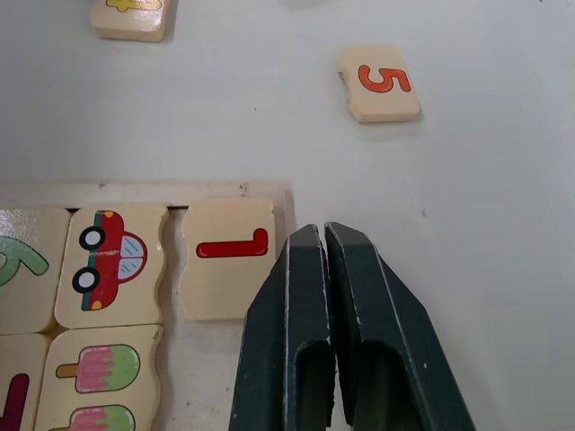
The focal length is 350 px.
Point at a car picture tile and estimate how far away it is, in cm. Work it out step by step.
Pixel: (114, 258)
Opposite edges: (108, 326), (114, 206)
Size in pixels = √((114 − 108)² + (326 − 206)²) = 120 px
Physical size ≈ 3.5 cm
Distance from the camera = focal length × physical size ÷ size in pixels = 350 × 3.5 ÷ 120 = 10.2 cm
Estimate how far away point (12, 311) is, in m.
0.09
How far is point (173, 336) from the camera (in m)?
0.09
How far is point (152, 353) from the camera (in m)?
0.09
